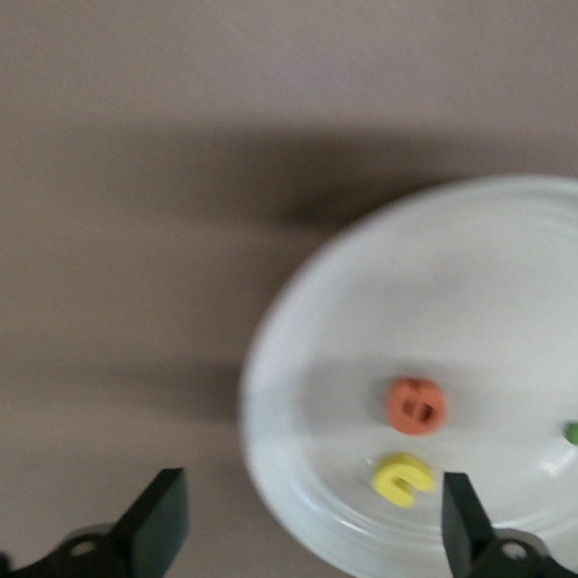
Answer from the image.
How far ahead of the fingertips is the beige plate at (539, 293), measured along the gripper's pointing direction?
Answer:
approximately 1.6 inches
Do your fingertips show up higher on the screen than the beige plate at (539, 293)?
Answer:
no
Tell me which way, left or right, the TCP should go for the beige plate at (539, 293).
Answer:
right
